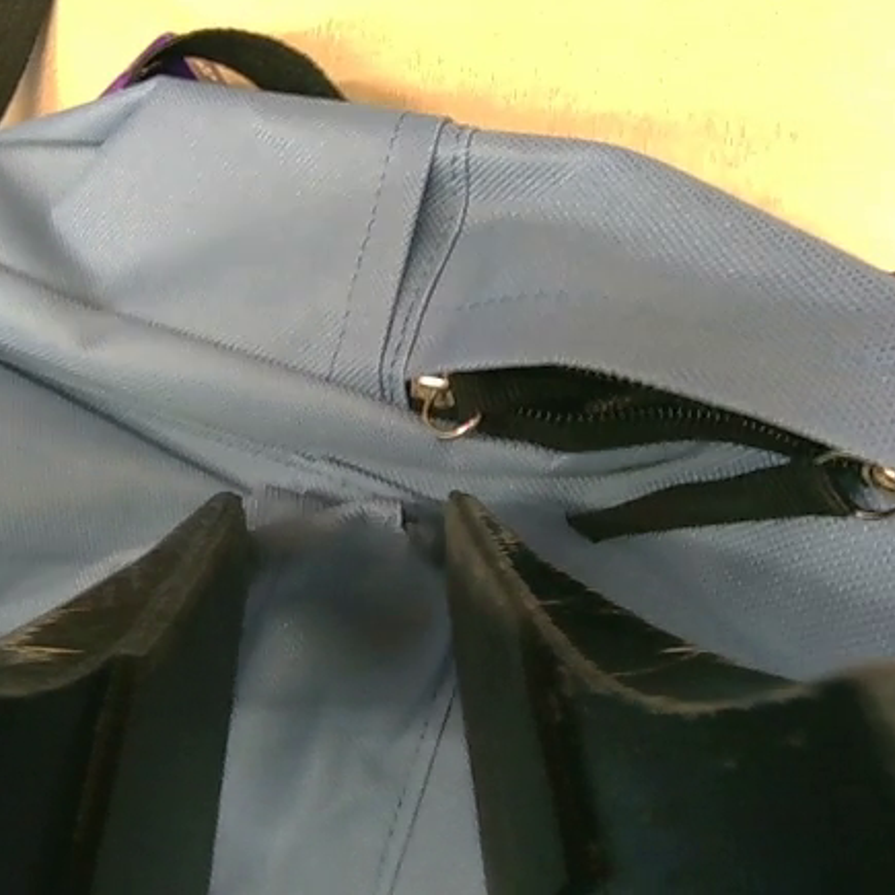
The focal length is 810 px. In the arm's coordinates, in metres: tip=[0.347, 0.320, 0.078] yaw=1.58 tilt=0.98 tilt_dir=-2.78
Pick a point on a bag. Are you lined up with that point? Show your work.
Bag: at (169, 359)
Spot straight below the gripper: (392, 502)
Error right in the image ≈ -0.041 m
Error up in the image ≈ 0.029 m
Image right, in the arm's axes = (cos(yaw), sin(yaw)) = (cos(1.58), sin(1.58)) = (-0.009, 1.000)
Image up, in the arm's axes = (-sin(yaw), cos(yaw)) = (-1.000, -0.009)
Move = error right × image right + error up × image up = -0.041 × (-0.009, 1.000) + 0.029 × (-1.000, -0.009) = (-0.029, -0.041) m
New position = tip + move = (0.347, 0.320) + (-0.029, -0.041) = (0.318, 0.279) m
Distance to move = √((-0.029)² + (-0.041)²) = 0.050 m
Lined up (within 0.02 m)? 0.050 ≥ 0.02, so no
